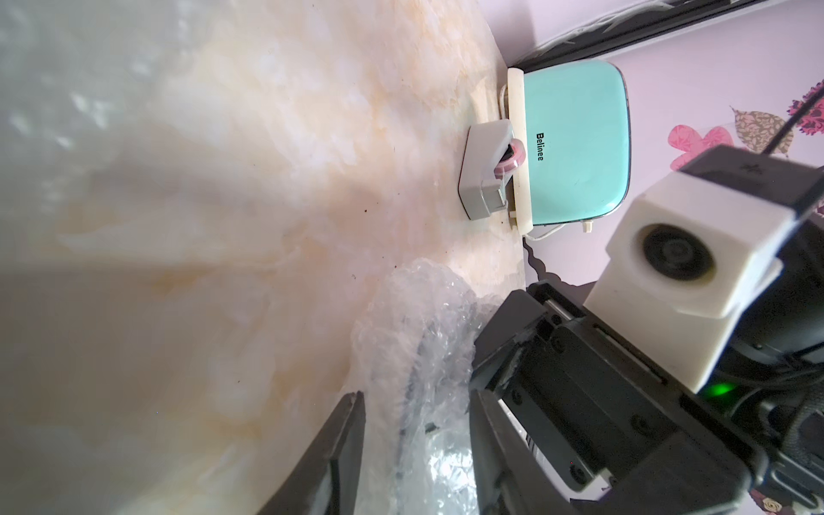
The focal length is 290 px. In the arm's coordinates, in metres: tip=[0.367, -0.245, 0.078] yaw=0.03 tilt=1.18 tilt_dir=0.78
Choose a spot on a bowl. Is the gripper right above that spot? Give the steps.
Bowl: pixel (412, 366)
Where the gripper would land: (286, 390)
Error right in the picture ≈ 0.013 m
Error up in the picture ≈ 0.012 m
Picture right, in the arm's axes = (cos(yaw), sin(yaw)) = (cos(0.03), sin(0.03)) = (1.000, 0.030)
Picture up, in the arm's axes = (-sin(yaw), cos(yaw)) = (-0.030, 1.000)
Move = error right × picture right + error up × picture up = 0.013 × (1.000, 0.030) + 0.012 × (-0.030, 1.000) = (0.013, 0.012) m
New position = tip + move = (0.367, -0.245) + (0.013, 0.012) = (0.380, -0.233) m
Length of the move = √(0.013² + 0.012²) = 0.018 m
Lined up (within 0.02 m)? 0.018 < 0.02, so yes
